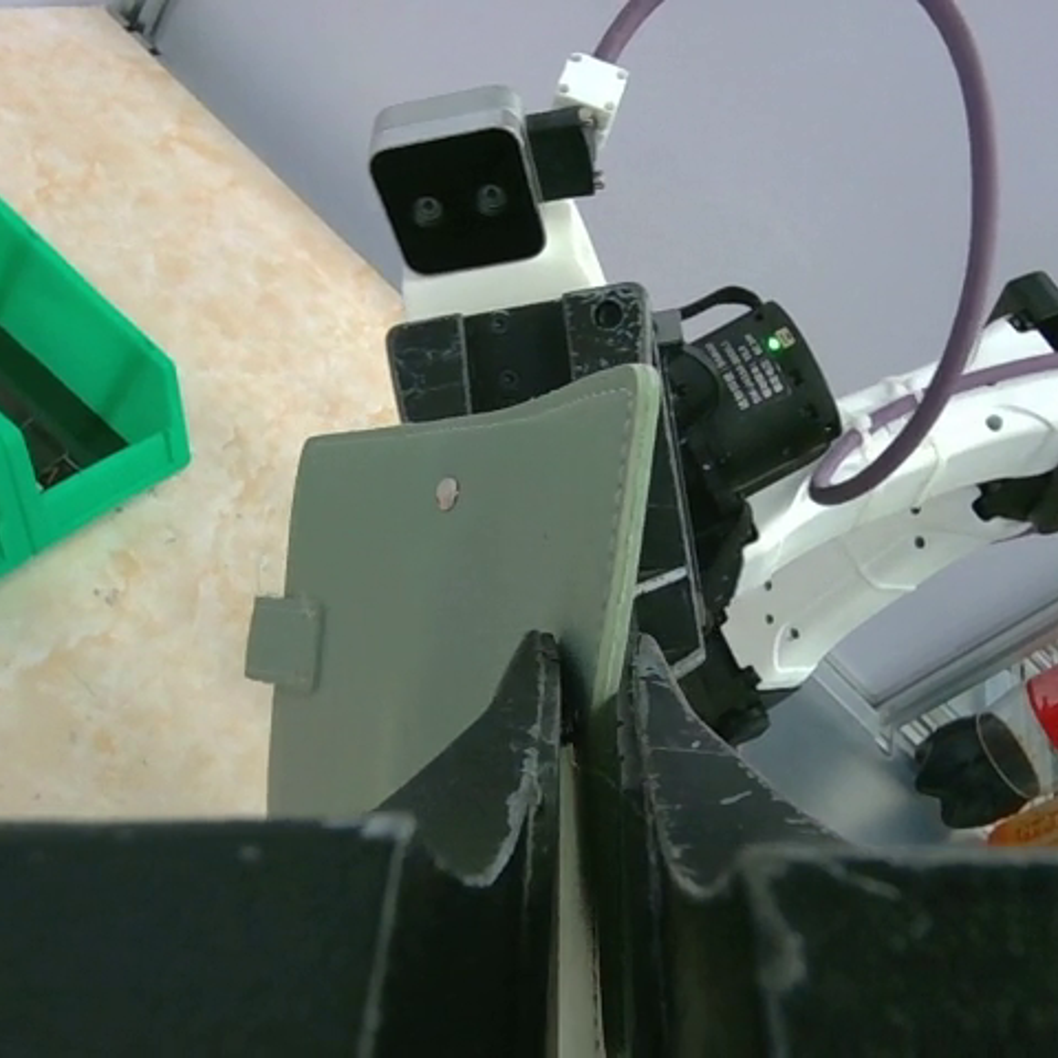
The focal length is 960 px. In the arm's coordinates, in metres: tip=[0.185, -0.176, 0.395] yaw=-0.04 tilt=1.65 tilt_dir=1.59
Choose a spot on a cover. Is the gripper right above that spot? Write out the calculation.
Cover: at (448, 585)
Spot straight below the gripper: below the image
Error right in the image ≈ -0.018 m
Error up in the image ≈ 0.019 m
Image right, in the arm's axes = (cos(yaw), sin(yaw)) = (cos(-0.04), sin(-0.04)) = (0.999, -0.040)
Image up, in the arm's axes = (-sin(yaw), cos(yaw)) = (0.040, 0.999)
Move = error right · image right + error up · image up = -0.018 · (0.999, -0.040) + 0.019 · (0.040, 0.999) = (-0.017, 0.020) m
Target = tip + move = (0.185, -0.176) + (-0.017, 0.020) = (0.168, -0.156) m
Distance to move = √((-0.017)² + 0.020²) = 0.026 m
Lined up (within 0.02 m)? 0.026 ≥ 0.02, so no
